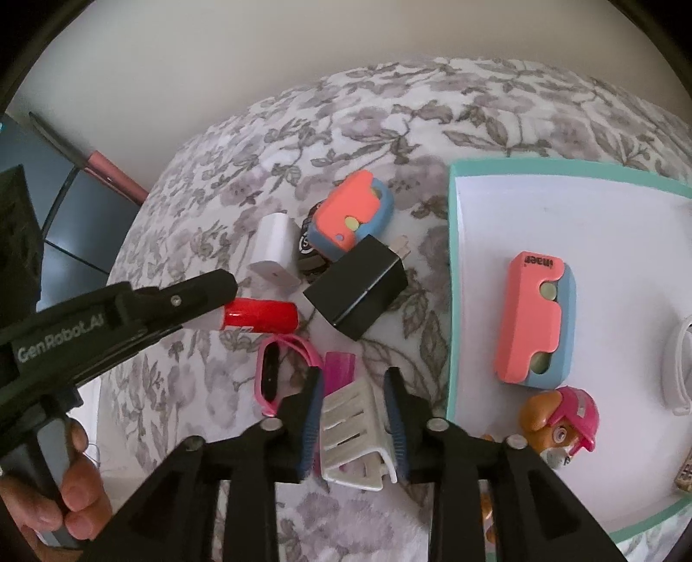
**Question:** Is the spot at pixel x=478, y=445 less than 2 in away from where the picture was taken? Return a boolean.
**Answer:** false

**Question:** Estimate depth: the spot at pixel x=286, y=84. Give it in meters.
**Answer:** roughly 0.400 m

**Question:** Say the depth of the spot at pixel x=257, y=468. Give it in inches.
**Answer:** roughly 2.3 in

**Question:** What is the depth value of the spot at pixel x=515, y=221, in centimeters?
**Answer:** roughly 14.4 cm

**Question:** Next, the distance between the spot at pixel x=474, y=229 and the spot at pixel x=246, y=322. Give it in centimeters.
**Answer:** roughly 15.2 cm

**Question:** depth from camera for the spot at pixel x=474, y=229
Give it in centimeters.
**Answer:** roughly 15.6 cm

